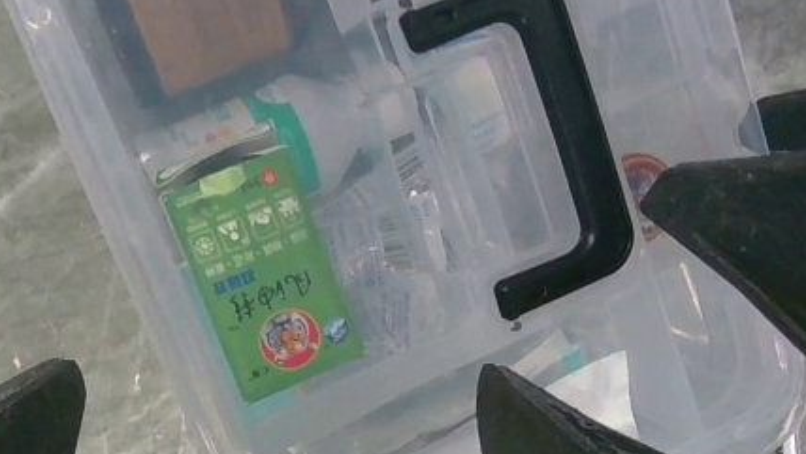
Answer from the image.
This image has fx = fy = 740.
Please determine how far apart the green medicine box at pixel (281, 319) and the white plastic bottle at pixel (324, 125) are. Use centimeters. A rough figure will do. ~5 cm
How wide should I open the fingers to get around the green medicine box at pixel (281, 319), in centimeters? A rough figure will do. roughly 3 cm
